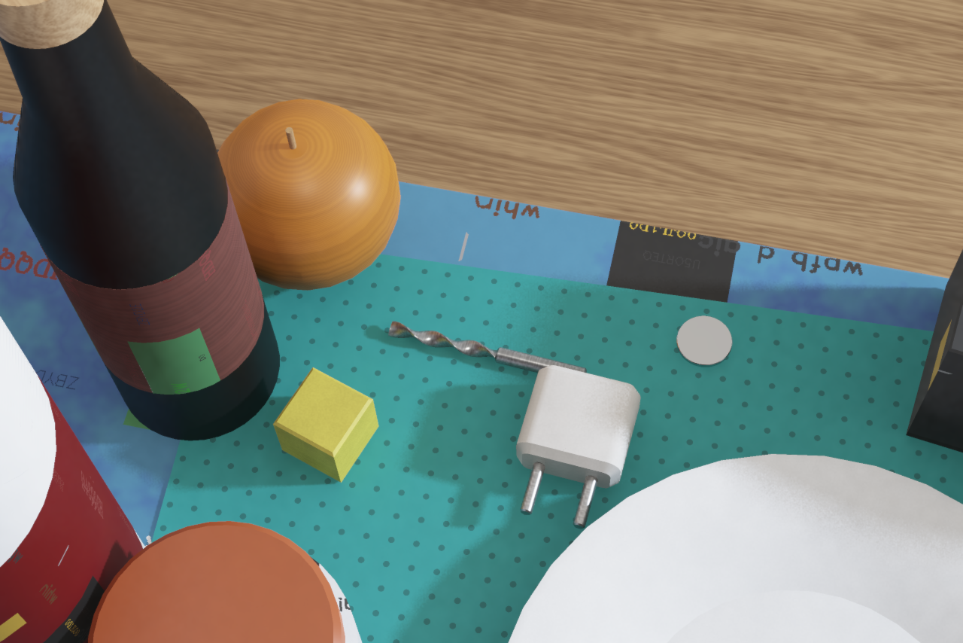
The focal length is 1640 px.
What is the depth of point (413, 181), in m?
1.726
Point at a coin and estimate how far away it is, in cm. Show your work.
Location: (704, 341)
Opposite edges: (677, 336), (731, 346)
Span in pixels = √((731 - 677)² + (346 - 336)²) = 55 px
True span ≈ 2.0 cm
Depth = focal length · true span / span in pixels = 1640 · 2.0 / 55 = 59.6 cm
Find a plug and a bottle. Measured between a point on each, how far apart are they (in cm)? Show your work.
Plug: at (576, 433), depth ≈ 57.1 cm
Bottle: at (137, 222), depth ≈ 46.9 cm
Difference across the image ≈ 14.7 cm
Depth difference = 57.1 - 46.9 = 10.2 cm
Total distance = √(difference across the image² + depth difference²) = √(14.7² + 10.2²) = 17.9 cm
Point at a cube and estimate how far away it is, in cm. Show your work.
Location: (326, 424)
Opposite edges: (288, 402), (365, 445)
Span in pixels = √((365 - 288)² + (445 - 402)²) = 88 px
True span ≈ 3.2 cm
Depth = focal length · true span / span in pixels = 1640 · 3.2 / 88 = 59.6 cm
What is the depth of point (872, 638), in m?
0.551
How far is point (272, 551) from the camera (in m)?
0.472
